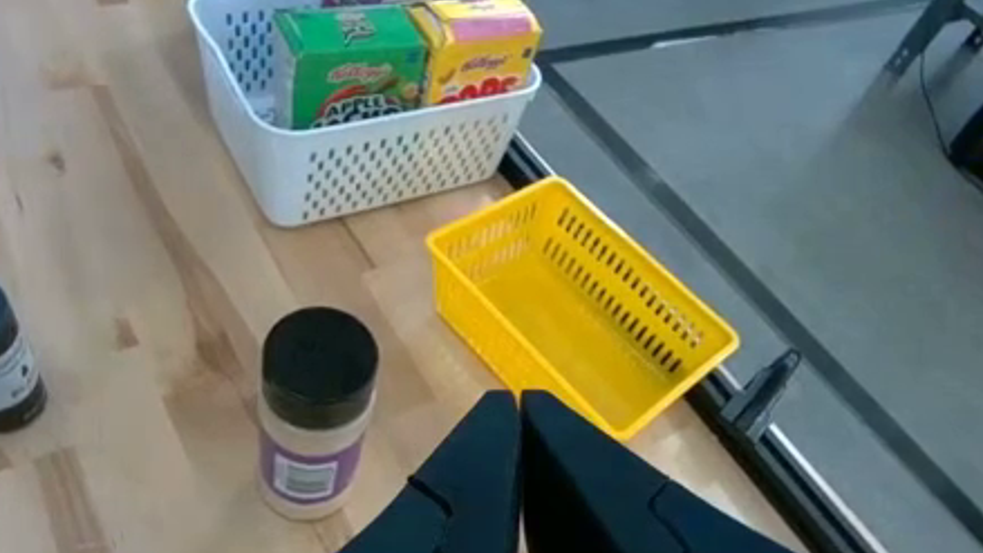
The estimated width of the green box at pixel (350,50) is 0.08 meters.
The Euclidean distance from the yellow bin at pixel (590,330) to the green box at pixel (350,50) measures 0.22 meters.
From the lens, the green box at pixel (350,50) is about 0.38 meters away.
